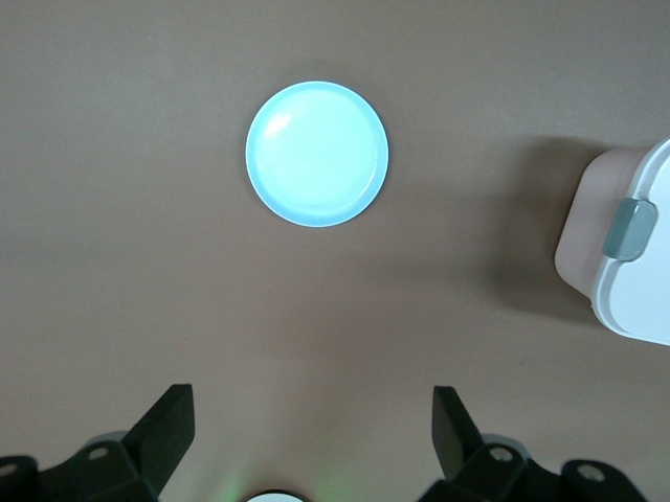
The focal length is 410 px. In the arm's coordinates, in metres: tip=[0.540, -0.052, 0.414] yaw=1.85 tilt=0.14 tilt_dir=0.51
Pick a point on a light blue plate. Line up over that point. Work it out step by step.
Light blue plate: at (317, 145)
Where the gripper would land: (320, 232)
Gap right in the image ≈ -0.001 m
Gap up in the image ≈ 0.118 m
Image right, in the arm's axes = (cos(yaw), sin(yaw)) = (cos(1.85), sin(1.85)) = (-0.276, 0.961)
Image up, in the arm's axes = (-sin(yaw), cos(yaw)) = (-0.961, -0.276)
Move = gap right × image right + gap up × image up = -0.001 × (-0.276, 0.961) + 0.118 × (-0.961, -0.276) = (-0.113, -0.034) m
Goal = tip + move = (0.540, -0.052) + (-0.113, -0.034) = (0.427, -0.086) m
Length of the move = √((-0.113)² + (-0.034)²) = 0.118 m
Lined up before the move (within 0.02 m)? 0.118 ≥ 0.02, so no
